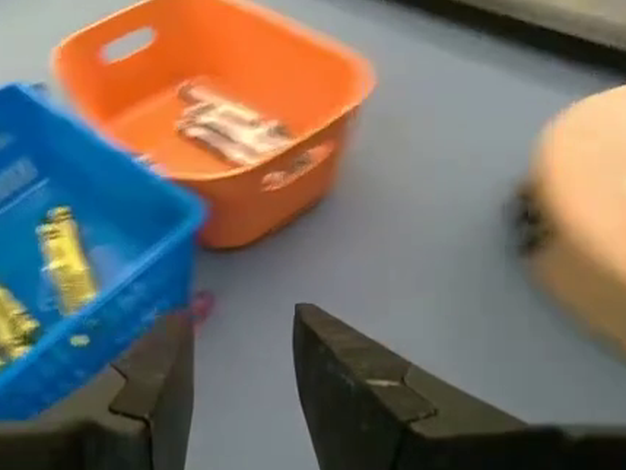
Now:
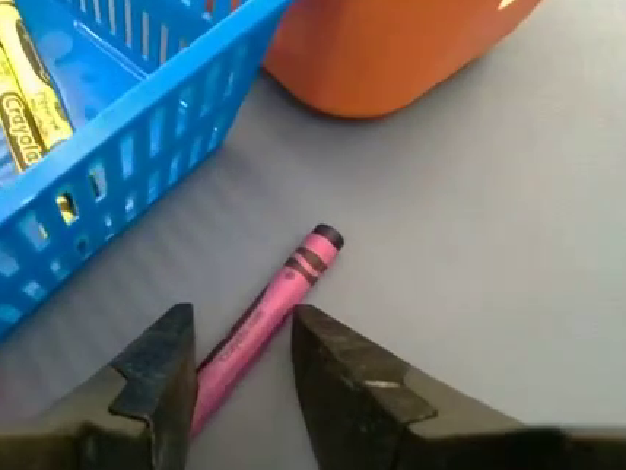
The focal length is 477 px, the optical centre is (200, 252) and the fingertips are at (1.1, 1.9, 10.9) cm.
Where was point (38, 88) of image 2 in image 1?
[81, 268]
